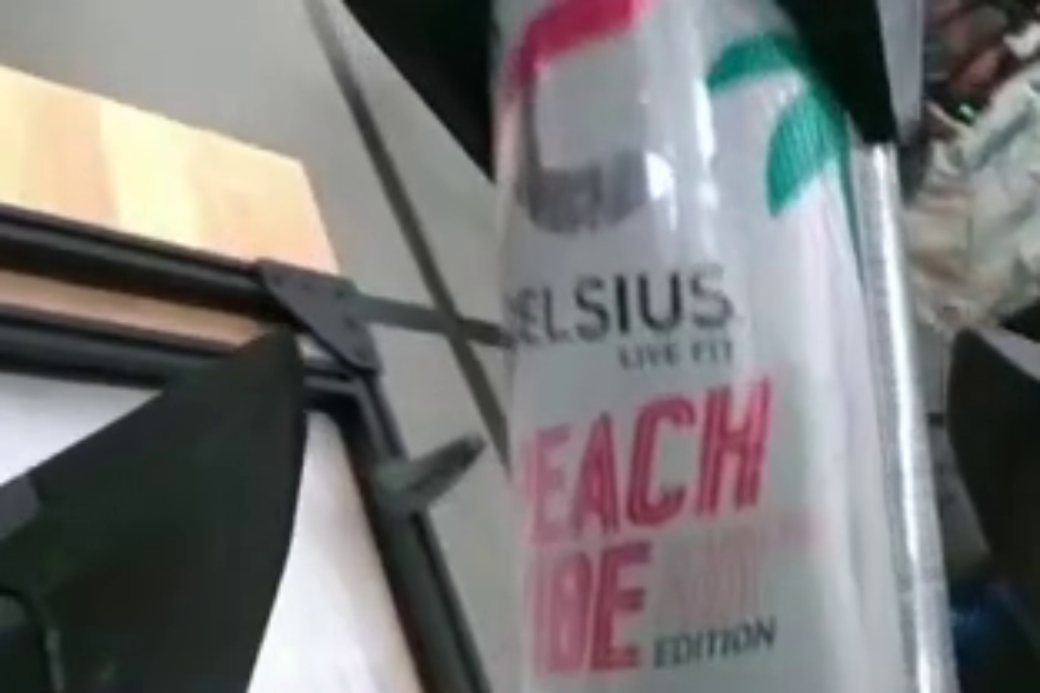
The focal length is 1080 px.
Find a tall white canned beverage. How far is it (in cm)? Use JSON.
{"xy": [735, 601], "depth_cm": 12.2}
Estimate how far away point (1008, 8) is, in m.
2.891
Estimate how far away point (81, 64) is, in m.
1.933
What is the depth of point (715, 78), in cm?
13.4
